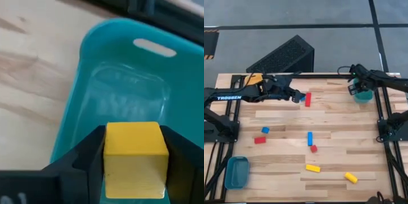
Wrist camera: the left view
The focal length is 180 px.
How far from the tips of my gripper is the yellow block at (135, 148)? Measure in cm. ~2.6 centimetres
